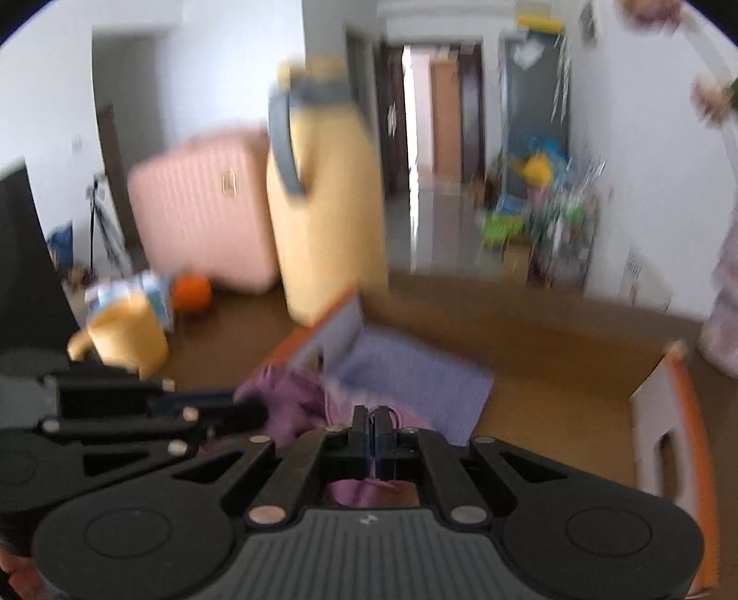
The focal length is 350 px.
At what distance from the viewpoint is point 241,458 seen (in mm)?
83

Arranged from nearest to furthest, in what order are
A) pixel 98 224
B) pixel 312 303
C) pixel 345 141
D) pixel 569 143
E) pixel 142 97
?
pixel 345 141 < pixel 312 303 < pixel 98 224 < pixel 569 143 < pixel 142 97

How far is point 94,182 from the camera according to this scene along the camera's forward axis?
1712 mm

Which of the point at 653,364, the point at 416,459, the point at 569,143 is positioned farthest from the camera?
the point at 569,143

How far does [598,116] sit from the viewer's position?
135.0 cm

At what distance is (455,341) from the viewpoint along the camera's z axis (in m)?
0.334

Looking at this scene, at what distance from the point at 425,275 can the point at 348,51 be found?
11.089 feet

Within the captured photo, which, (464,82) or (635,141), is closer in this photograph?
(635,141)

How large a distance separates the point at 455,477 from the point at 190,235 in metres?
0.528

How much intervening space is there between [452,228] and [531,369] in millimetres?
2911

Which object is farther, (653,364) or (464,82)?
(464,82)

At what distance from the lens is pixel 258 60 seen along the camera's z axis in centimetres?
203.3

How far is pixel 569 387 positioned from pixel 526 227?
2342mm

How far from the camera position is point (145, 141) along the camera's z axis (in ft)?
9.157

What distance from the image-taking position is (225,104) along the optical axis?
2.343 meters

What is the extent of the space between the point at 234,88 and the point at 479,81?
9.660 ft

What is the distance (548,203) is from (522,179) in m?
0.706

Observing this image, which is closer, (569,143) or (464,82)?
(569,143)

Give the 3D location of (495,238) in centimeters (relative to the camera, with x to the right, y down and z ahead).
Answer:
(93.4, -69.1, 238.5)

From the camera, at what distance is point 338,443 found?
0.354 ft

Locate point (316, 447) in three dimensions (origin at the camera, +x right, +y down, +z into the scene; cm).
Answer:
(-1.5, 3.3, 9.4)

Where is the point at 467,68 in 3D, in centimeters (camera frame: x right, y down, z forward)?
(122.9, -331.9, 325.9)

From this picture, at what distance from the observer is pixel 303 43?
74.28 inches
